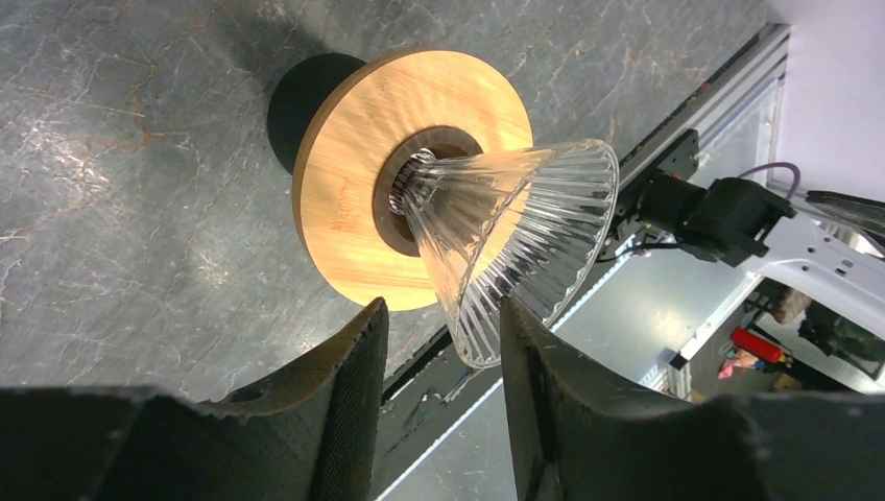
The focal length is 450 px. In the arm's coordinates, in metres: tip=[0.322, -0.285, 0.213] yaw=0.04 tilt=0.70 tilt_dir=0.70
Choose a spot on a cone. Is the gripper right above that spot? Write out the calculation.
Cone: at (545, 223)
Spot straight below the gripper: (368, 241)
Gap right in the image: about 0.078 m
Gap up in the image: about -0.001 m
Image right, in the arm's axes = (cos(yaw), sin(yaw)) = (cos(0.04), sin(0.04)) = (0.999, 0.040)
Image up, in the arm's axes = (-sin(yaw), cos(yaw)) = (-0.040, 0.999)
Move = gap right * image right + gap up * image up = 0.078 * (0.999, 0.040) + (-0.001) * (-0.040, 0.999) = (0.078, 0.002) m
Target = tip + move = (0.322, -0.285) + (0.078, 0.002) = (0.400, -0.283) m
Length of the move = sqrt(0.078^2 + 0.002^2) = 0.078 m
Lined up (within 0.02 m)? 0.078 >= 0.02, so no
